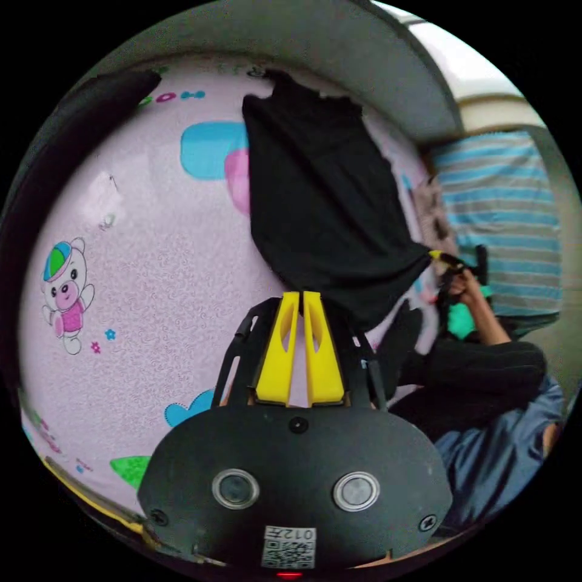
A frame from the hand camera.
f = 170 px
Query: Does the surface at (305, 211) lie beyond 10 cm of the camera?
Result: Yes.
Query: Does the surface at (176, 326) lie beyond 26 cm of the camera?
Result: No.
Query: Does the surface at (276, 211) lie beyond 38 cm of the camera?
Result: No.
